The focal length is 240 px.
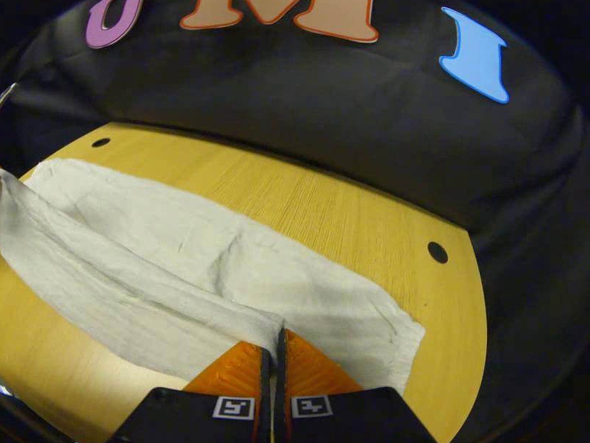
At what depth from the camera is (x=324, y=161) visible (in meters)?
0.459

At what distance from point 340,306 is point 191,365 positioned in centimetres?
17.4

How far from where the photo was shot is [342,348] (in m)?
0.211

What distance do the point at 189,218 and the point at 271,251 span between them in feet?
0.429

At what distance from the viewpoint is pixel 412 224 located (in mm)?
425

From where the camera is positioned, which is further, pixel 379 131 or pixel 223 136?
pixel 223 136

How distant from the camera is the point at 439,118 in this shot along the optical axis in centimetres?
32.5

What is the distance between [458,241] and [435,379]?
0.346 metres

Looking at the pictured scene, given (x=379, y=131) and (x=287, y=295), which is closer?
(x=287, y=295)

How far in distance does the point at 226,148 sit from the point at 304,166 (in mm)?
175

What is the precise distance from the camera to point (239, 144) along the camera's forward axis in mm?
494

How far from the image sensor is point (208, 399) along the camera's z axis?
0.189 feet

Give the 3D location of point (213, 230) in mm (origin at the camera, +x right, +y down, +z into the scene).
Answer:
(-109, 13, 299)

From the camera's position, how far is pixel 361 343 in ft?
0.716

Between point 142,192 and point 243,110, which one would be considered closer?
point 142,192

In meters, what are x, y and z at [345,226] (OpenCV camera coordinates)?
(0.082, 0.009, 0.370)

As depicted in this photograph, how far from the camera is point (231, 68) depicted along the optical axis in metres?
0.342

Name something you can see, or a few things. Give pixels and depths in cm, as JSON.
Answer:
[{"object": "yellow wooden bench", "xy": [344, 215], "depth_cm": 39.1}]
